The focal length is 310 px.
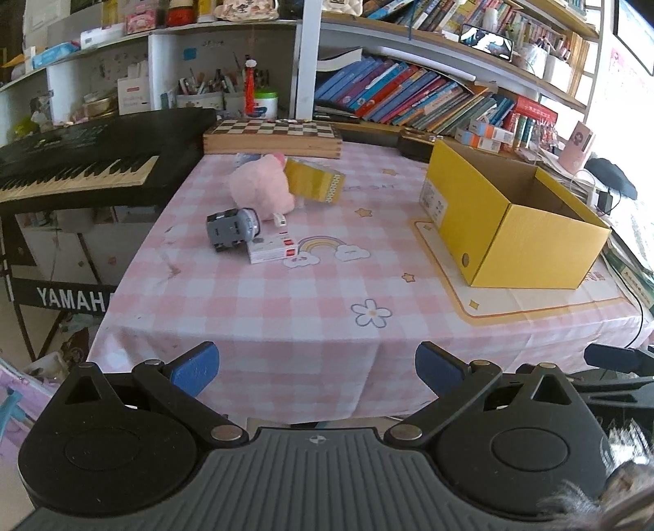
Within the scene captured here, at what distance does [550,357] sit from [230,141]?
67.3 cm

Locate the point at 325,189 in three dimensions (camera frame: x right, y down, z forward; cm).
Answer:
(1.2, -11.0, 39.8)

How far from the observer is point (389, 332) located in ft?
0.895

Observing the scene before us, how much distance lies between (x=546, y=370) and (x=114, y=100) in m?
1.098

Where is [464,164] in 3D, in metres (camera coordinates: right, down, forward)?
(0.189, -0.136, 0.338)

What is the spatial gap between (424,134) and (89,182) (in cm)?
73.0

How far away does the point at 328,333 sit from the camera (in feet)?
0.876

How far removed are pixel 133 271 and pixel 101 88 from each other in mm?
972

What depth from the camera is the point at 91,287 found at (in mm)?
748

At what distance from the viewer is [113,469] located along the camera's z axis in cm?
4.1

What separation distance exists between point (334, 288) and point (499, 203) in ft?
0.649

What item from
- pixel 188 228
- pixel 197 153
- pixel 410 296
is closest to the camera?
pixel 410 296

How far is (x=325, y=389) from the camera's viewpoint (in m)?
0.315

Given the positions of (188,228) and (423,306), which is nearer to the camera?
(423,306)

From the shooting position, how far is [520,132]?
747 mm

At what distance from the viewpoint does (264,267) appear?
32.5cm

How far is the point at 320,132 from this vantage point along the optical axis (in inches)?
23.17

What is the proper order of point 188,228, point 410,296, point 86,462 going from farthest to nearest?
point 188,228 > point 410,296 > point 86,462

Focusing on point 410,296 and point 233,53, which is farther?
point 233,53

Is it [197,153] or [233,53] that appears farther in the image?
[233,53]

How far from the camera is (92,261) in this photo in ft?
3.154

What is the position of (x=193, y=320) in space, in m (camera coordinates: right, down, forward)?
(-0.111, 0.044, 0.261)

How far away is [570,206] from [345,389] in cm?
45.1
